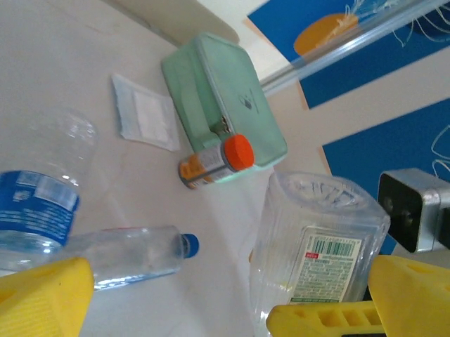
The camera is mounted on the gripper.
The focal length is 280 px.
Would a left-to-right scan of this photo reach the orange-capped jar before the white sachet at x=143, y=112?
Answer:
no
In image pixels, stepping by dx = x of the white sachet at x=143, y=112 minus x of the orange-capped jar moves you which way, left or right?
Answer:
left
